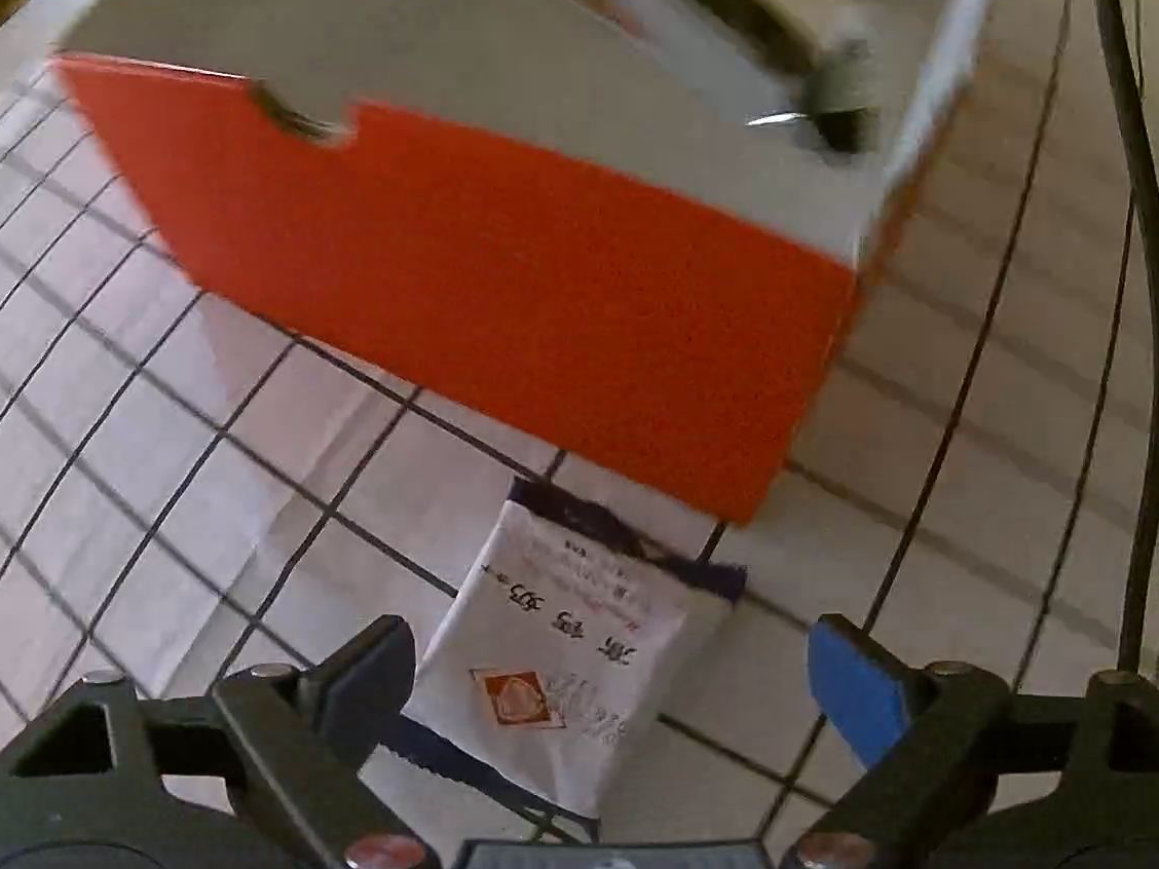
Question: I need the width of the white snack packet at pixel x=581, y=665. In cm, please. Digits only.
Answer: 5.7

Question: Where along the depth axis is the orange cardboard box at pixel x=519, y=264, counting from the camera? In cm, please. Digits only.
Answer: 13.9

